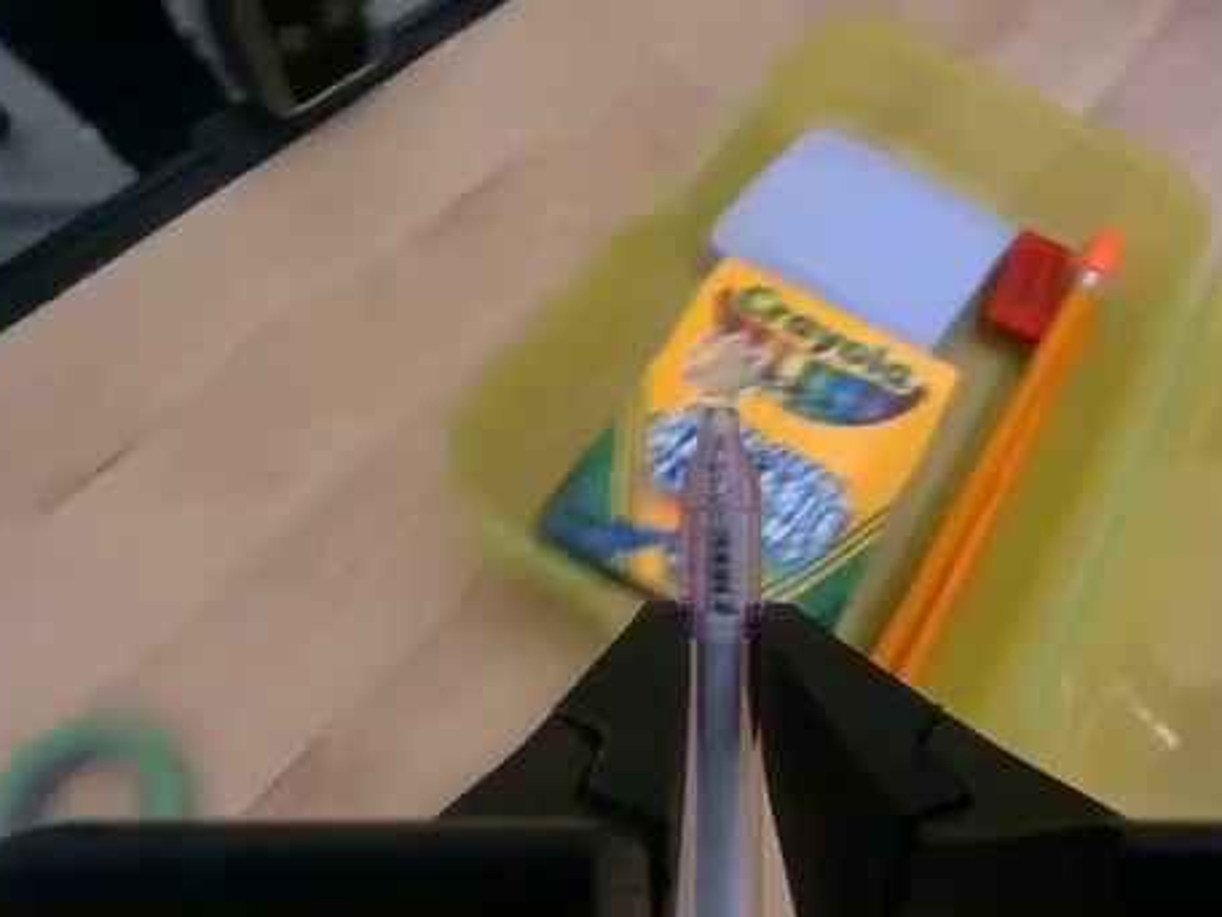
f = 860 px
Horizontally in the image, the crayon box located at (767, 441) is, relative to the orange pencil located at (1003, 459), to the left.
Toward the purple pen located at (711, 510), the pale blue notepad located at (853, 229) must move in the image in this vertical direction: down.
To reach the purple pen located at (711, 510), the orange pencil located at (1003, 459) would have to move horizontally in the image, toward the left.
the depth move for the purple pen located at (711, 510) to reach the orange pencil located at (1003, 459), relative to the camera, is farther
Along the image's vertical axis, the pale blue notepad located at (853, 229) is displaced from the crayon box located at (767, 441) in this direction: up.
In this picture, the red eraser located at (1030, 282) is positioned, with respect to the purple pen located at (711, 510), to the right.
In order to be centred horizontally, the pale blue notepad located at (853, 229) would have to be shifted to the left.
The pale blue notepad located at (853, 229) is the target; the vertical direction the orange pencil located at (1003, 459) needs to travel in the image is up.
